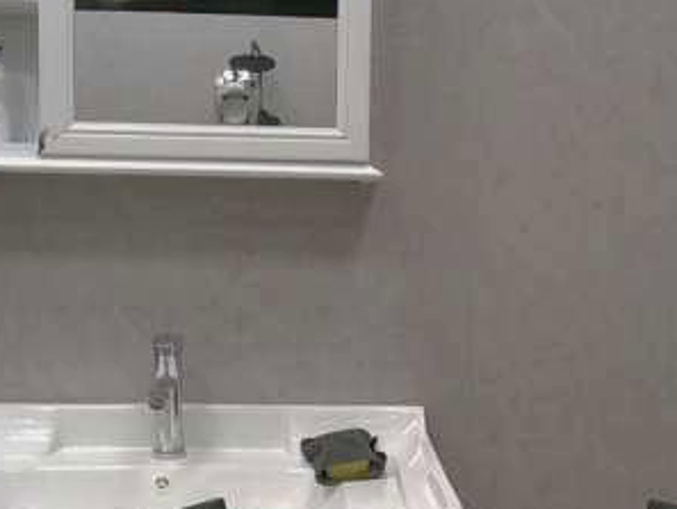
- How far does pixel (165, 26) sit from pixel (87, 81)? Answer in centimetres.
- 14 cm
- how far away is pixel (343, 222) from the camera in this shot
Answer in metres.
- 1.33 m
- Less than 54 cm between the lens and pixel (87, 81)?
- nope
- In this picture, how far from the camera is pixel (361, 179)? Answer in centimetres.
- 127 cm
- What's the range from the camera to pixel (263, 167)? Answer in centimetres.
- 126 cm
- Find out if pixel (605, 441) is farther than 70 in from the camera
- nope
